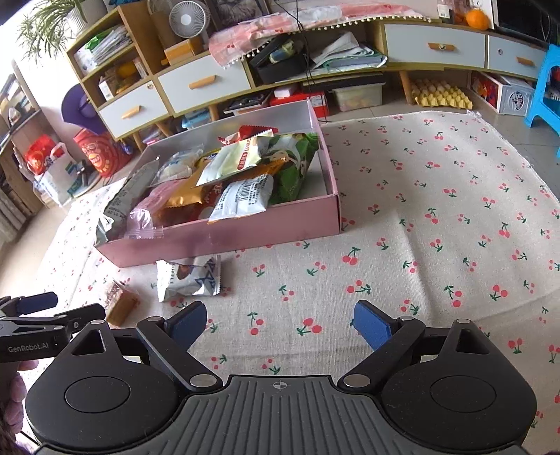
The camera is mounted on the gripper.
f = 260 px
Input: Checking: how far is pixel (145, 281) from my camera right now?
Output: 0.239 meters or so.
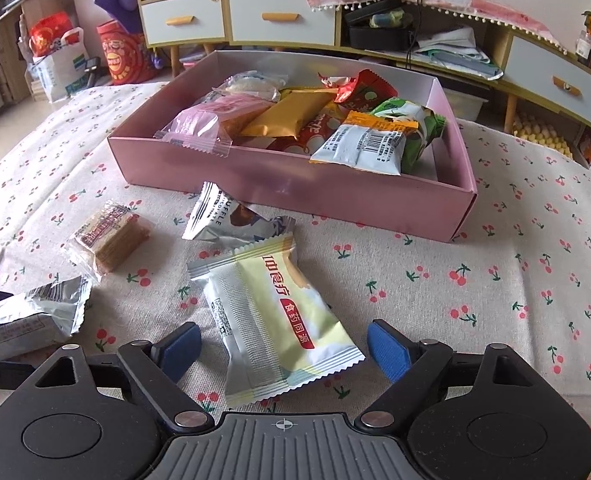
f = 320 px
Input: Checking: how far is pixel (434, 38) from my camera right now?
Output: 0.789 meters or so.
